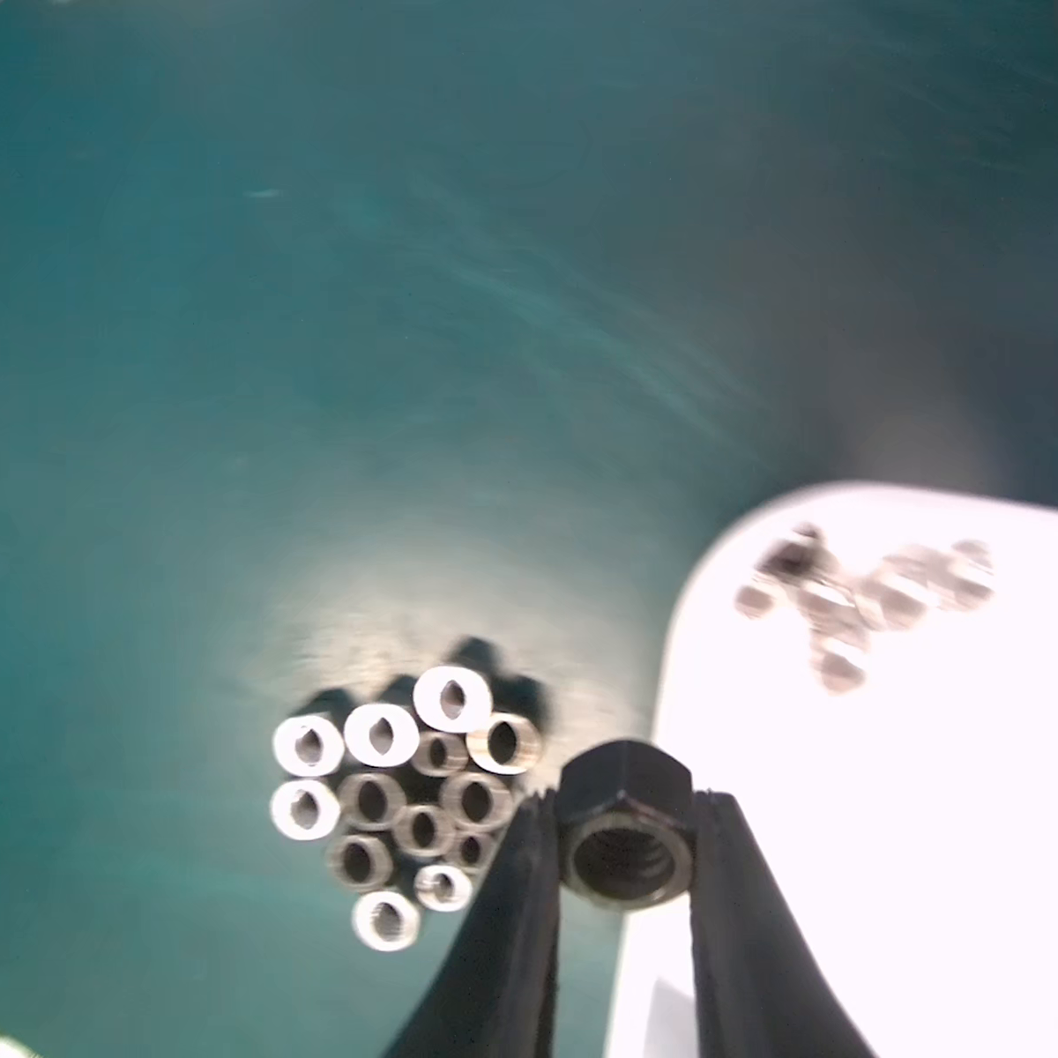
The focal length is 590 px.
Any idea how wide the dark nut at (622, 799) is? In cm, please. That'd be about 1.8 cm.
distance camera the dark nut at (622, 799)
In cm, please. Depth: 8.0 cm.
